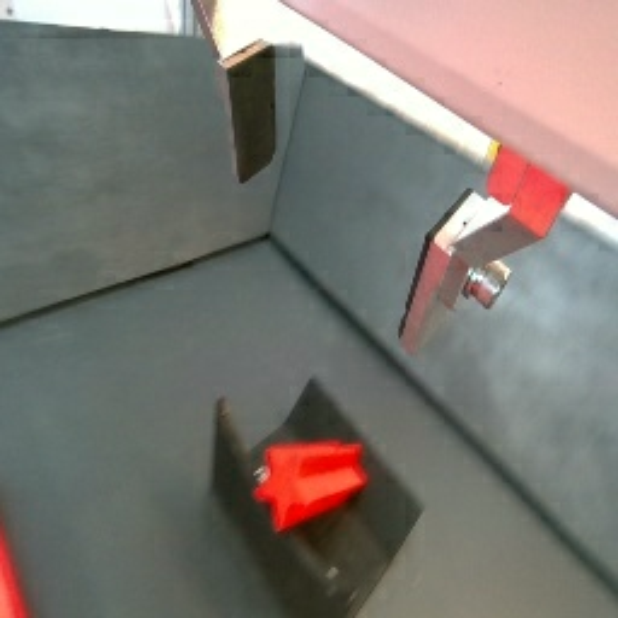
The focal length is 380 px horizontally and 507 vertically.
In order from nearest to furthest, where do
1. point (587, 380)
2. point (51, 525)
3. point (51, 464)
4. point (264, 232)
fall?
point (51, 525) → point (51, 464) → point (587, 380) → point (264, 232)

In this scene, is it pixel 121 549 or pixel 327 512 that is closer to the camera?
pixel 121 549

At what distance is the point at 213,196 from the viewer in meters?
0.474

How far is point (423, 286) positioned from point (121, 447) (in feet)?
0.876

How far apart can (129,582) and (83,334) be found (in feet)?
0.624

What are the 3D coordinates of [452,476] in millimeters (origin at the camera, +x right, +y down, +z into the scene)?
(139, 114, 346)

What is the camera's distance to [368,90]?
0.562 m

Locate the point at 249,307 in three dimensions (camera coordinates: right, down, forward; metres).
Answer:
(-0.059, -0.003, 0.433)

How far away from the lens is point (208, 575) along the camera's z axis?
0.252 meters

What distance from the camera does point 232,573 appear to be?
25.6 centimetres

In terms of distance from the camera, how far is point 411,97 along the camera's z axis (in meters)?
0.545

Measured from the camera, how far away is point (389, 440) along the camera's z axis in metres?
0.356

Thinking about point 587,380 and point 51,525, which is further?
point 587,380

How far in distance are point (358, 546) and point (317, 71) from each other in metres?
0.500

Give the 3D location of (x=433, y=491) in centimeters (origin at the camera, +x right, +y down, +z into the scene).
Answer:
(11.6, 11.9, 33.1)

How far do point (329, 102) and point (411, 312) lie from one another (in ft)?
1.562

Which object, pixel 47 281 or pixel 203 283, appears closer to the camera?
pixel 47 281

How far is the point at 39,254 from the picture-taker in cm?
35.7

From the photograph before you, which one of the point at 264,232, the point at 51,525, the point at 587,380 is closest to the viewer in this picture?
the point at 51,525

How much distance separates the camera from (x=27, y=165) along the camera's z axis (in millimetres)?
355

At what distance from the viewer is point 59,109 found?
1.227 feet

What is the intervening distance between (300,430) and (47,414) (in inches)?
8.04

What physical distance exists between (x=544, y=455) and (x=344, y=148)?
355 mm
